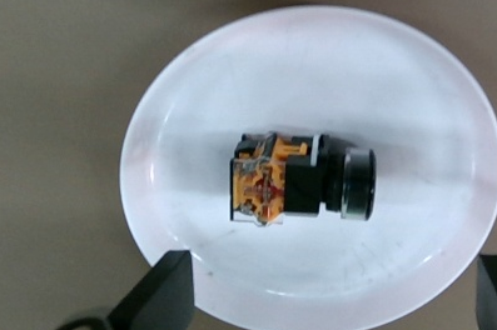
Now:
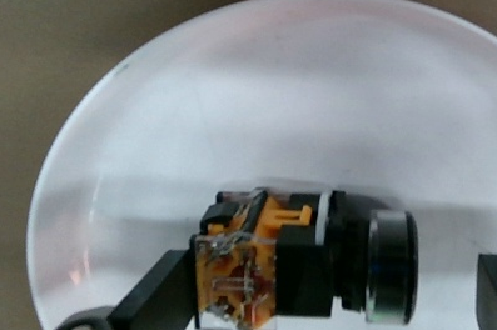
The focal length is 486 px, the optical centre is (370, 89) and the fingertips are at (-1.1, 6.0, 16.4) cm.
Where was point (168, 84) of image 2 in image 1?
[212, 61]
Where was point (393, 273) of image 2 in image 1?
[359, 187]
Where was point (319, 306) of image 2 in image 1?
[311, 207]
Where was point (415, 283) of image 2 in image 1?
[373, 193]
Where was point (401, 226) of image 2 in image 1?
[365, 158]
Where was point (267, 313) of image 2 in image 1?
[277, 210]
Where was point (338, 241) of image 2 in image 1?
[325, 164]
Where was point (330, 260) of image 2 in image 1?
[319, 175]
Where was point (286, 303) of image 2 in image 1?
[290, 203]
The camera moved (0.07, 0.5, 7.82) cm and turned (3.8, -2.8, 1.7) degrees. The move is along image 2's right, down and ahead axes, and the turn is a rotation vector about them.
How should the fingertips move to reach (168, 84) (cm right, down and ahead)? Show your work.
Match in image 1: (212, 61)
Lens distortion: small
Without the rotation = (212, 61) rotated by (-3.8, 2.8, -1.7) degrees = (238, 98)
Shift in x = 238 − 168 = 70 px
Pixels from centre = 238 − 370 = -132 px
Depth = (focal length × move right − pixels from centre × move ahead) / shift = (486 × 0.07 − (-132) × 7.82) / 70 = (34.02 − (-1032.24)) / 70 = 1066.26 / 70 = 15.2 cm
Right of the camera = (x − centre x) × depth / focal length = (168 − 370) × 15.2 / 486 = -6.3 cm
Down from the camera = (y − centre y) × depth / focal length = (84 − 89) × 15.2 / 486 = -0.2 cm
Offset = (right, down, depth) − fingertips = (-6.3, -0.2, 15.2) − (-1.1, 6.0, 16.4) = (-5.2, -6.2, -1.2) cm
If I closed now, would that point be between the fingertips? no
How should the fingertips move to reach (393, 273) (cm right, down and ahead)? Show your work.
Match in image 1: (359, 187)
Lens distortion: small
Without the rotation = (359, 187) rotated by (-3.8, 2.8, -1.7) degrees = (386, 221)
Shift in y = 221 − 273 = -52 px
Pixels from centre = 221 − 89 = 132 px
Depth = (focal length × move down − pixels from centre × move ahead) / shift = (486 × 0.5 − 132 × 7.82) / (-52) = (243 − 1032.24) / (-52) = -789.24 / (-52) = 15.2 cm
Right of the camera = (x − centre x) × depth / focal length = (393 − 370) × 15.2 / 486 = 0.7 cm
Down from the camera = (y − centre y) × depth / focal length = (273 − 89) × 15.2 / 486 = 5.8 cm
Offset = (right, down, depth) − fingertips = (0.7, 5.8, 15.2) − (-1.1, 6.0, 16.4) = (1.8, -0.2, -1.2) cm
If I closed now, would that point be between the fingertips? yes
